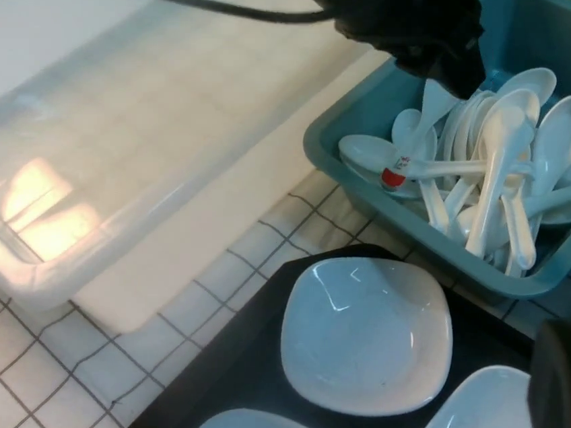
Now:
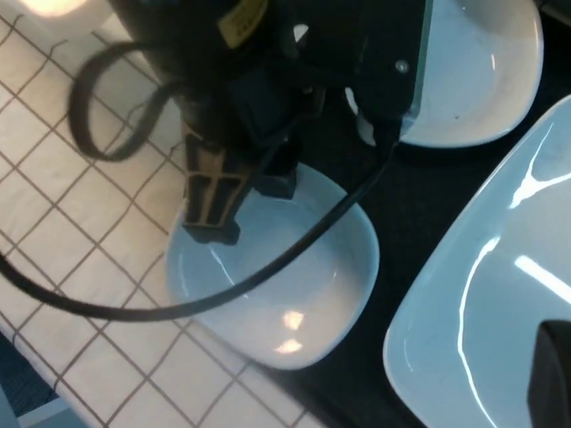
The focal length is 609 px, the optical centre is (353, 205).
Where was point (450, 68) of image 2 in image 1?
[377, 337]
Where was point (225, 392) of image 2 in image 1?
out of view
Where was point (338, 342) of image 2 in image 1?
out of view
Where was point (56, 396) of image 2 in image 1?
out of view
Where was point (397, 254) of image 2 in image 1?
out of view
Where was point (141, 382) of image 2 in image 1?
out of view
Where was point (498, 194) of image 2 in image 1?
out of view
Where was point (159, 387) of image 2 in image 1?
out of view
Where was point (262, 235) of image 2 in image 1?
out of view
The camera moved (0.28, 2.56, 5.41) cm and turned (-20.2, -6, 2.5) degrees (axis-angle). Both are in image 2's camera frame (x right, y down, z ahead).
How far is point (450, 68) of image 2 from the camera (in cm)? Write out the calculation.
Match in image 1: (377, 337)
Lens distortion: small
With the camera's turn undone = (377, 337) rotated by (20.2, 6, -2.5) degrees = (442, 117)
Shift in y = 117 − 68 = 49 px
Pixels from centre = 117 − 205 = -88 px
Depth = (focal length × move down − pixels from centre × move ahead) / shift = (609 × 2.56 − (-88) × 5.41) / 49 = (1559.04 − (-476.08)) / 49 = 2035.12 / 49 = 41.5 cm
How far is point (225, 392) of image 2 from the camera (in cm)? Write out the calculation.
Match in image 1: out of view, so can't triangulate
Depth by eye ≈ 39.6 cm
